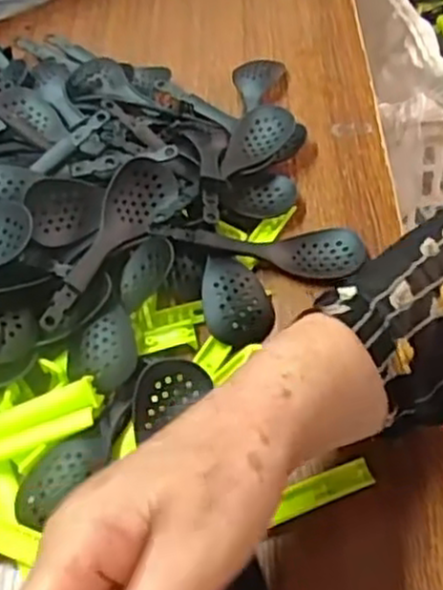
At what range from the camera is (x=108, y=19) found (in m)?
0.650

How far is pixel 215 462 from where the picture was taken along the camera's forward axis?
0.263 m

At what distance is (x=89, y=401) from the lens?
0.397m

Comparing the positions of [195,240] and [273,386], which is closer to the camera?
[273,386]

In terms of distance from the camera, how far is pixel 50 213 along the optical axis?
1.484ft

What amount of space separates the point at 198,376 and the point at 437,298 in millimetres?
137

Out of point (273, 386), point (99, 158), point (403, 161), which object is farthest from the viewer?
point (403, 161)

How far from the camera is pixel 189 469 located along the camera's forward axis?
0.260 metres

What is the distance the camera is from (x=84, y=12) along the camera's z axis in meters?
0.657

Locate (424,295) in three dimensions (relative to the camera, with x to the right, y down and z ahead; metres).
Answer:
(0.092, 0.000, 0.336)

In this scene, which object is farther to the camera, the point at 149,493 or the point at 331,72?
the point at 331,72

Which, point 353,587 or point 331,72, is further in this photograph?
point 331,72

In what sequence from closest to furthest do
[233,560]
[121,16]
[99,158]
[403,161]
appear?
[233,560] < [99,158] < [121,16] < [403,161]

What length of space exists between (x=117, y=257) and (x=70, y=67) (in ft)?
0.719

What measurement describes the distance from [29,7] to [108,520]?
54.7 centimetres

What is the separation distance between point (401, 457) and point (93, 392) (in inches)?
6.33

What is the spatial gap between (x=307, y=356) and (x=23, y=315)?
0.602 ft

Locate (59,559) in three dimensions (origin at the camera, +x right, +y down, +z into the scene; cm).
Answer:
(-5.1, 8.3, 24.5)

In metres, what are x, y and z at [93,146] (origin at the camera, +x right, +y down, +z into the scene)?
(-0.083, -0.097, 0.485)

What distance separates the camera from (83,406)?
0.397 meters

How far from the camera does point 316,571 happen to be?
0.354 meters

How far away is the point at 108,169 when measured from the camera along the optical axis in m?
0.474

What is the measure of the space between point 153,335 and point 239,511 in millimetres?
189
